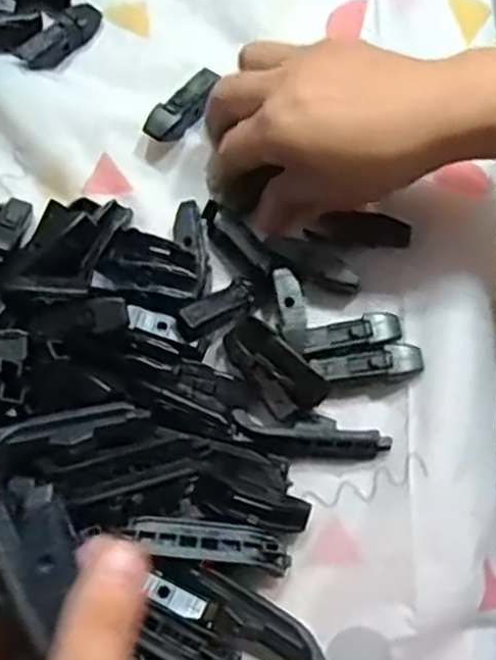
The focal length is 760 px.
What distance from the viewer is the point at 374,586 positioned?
33.5 cm

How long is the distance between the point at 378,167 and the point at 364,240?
0.056 meters

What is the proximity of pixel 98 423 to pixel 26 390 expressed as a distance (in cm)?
3.7

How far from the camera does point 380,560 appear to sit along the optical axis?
339mm

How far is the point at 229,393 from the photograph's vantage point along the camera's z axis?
0.366 m

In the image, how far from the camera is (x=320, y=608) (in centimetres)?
33.8

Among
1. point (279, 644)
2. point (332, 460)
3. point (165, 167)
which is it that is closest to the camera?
point (279, 644)

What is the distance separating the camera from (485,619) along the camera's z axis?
332mm

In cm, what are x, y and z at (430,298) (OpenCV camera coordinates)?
(8.9, -1.5, 37.1)

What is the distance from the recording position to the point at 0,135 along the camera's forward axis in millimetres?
433

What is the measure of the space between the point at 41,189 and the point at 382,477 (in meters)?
0.241

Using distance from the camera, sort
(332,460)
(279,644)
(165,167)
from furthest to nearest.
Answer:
1. (165,167)
2. (332,460)
3. (279,644)

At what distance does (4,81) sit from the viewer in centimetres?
43.2

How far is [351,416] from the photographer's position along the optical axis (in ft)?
1.202

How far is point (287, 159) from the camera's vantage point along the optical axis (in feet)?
1.150

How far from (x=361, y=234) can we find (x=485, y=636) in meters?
0.198

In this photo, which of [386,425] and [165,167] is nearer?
[386,425]

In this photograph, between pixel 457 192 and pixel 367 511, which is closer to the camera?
pixel 367 511

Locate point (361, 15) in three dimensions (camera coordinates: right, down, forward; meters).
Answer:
(0.064, -0.177, 0.435)

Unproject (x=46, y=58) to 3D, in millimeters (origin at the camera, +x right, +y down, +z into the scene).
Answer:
(-114, -153, 438)

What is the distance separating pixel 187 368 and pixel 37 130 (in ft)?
0.546

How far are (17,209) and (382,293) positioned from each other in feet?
0.655

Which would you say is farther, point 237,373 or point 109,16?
point 109,16
